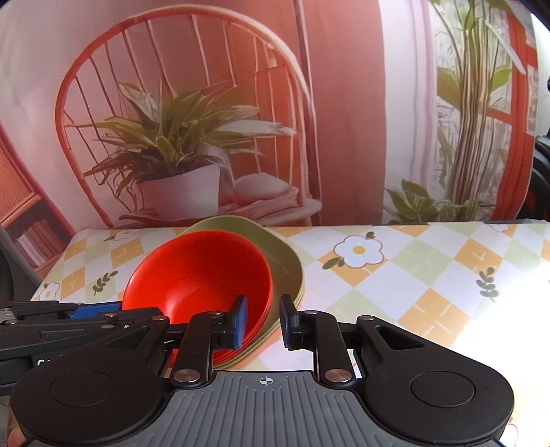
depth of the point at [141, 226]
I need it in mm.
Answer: 460 millimetres
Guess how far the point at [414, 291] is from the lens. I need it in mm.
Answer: 221 millimetres
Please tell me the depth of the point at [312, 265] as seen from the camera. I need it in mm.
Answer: 277 millimetres
